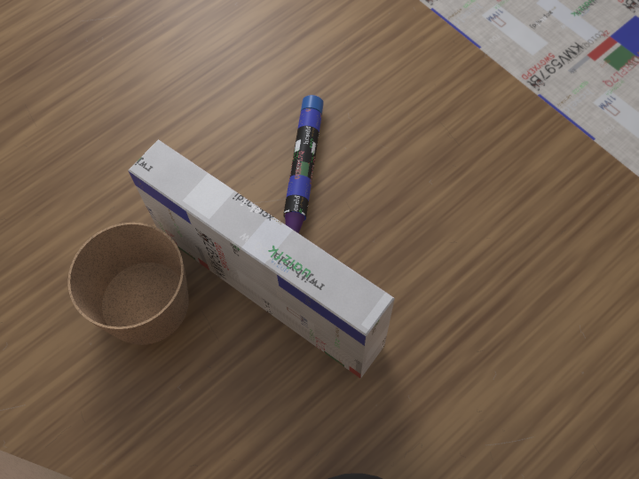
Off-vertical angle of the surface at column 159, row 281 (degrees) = 90 degrees
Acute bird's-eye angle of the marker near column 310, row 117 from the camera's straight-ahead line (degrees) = 10 degrees
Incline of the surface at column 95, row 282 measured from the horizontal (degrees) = 83 degrees
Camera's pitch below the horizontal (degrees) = 65 degrees
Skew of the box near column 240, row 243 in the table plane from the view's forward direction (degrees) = 51 degrees
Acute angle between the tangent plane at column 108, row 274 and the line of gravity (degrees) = 8 degrees
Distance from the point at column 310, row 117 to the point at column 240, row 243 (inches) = 6 inches
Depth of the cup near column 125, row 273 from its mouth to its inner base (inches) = 2 inches
